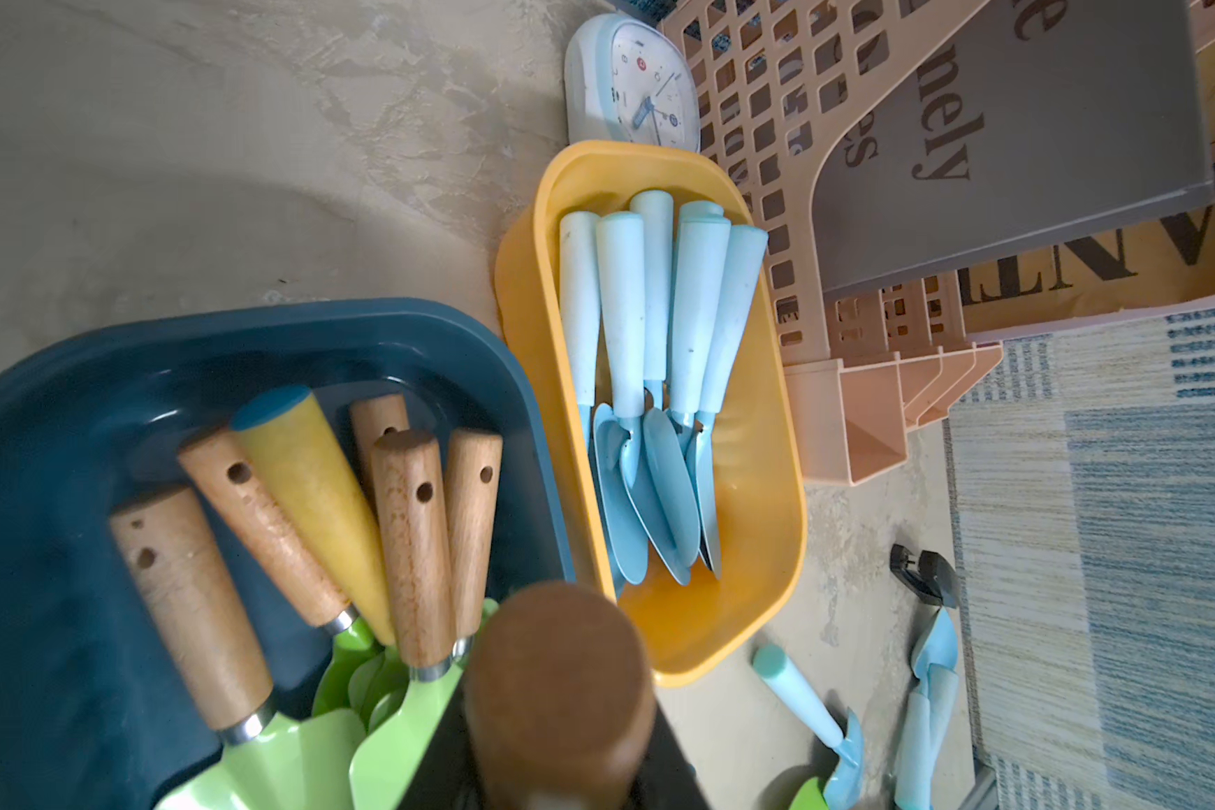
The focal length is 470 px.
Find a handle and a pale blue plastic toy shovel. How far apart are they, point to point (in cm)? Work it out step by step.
Handle: at (158, 528), depth: about 14.5 cm
Pale blue plastic toy shovel: at (745, 251), depth: about 26.1 cm
Offset in the image plane: about 25.5 cm
Depth offset = 26.1 - 14.5 = 11.6 cm
Distance = sqrt(offset in the image plane^2 + depth offset^2) = sqrt(25.5^2 + 11.6^2) = 28.0 cm
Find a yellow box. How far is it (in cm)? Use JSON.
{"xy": [694, 621], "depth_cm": 25.7}
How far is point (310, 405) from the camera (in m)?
0.152
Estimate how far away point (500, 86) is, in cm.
26.4
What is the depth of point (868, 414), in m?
0.334
